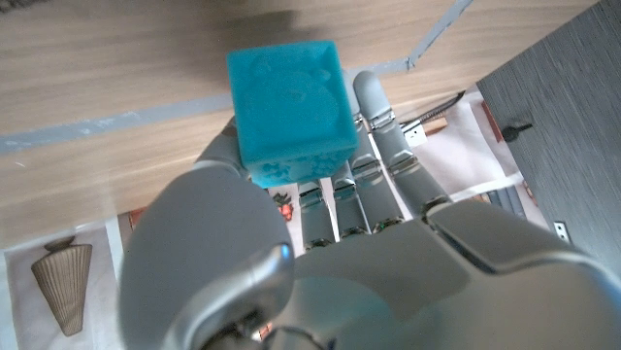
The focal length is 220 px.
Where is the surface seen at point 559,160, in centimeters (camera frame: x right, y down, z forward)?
(139.8, -9.9, 119.2)

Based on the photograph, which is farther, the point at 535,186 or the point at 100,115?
the point at 535,186

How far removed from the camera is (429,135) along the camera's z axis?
52.7 cm

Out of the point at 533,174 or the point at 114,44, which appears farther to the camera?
the point at 533,174

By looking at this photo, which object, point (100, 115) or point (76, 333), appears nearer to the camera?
point (100, 115)

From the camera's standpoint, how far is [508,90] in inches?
52.53

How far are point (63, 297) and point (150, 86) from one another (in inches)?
15.80

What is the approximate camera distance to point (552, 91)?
1.18m

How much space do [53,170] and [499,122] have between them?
6.384ft

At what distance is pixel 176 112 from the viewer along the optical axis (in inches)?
6.50

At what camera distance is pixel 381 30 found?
0.16m

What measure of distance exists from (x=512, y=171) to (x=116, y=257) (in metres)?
0.83

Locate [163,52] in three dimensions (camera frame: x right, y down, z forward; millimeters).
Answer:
(-75, -62, 114)

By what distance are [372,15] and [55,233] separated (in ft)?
1.65

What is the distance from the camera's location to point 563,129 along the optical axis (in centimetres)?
116.6

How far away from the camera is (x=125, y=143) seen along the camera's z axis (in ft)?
0.60

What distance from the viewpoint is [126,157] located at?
202mm
